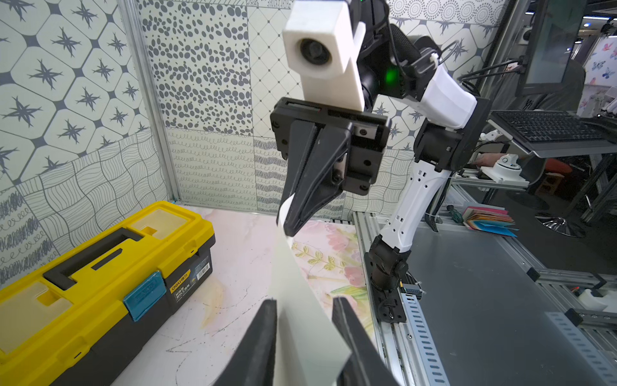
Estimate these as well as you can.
Which horizontal and vertical shift centers the end effector on the yellow toolbox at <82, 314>?
(A) left by 32 cm; up by 21 cm (B) right by 32 cm; up by 21 cm (C) left by 32 cm; down by 21 cm (D) right by 32 cm; down by 21 cm
C
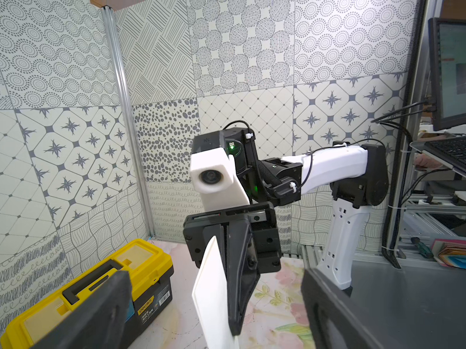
Which horizontal and vertical shift centers the end effector on the paper at <211, 285>?
(A) left by 0 cm; up by 3 cm (B) left by 0 cm; down by 3 cm
B
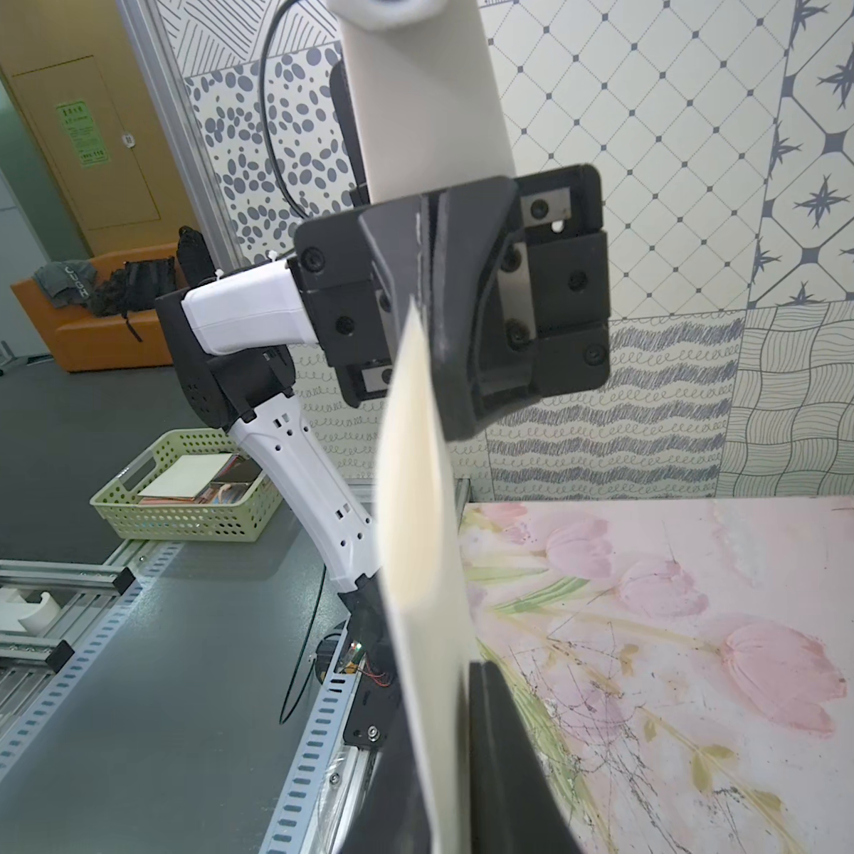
Which horizontal and vertical shift centers the end effector on the paper at <450, 650>?
left by 0 cm; up by 2 cm
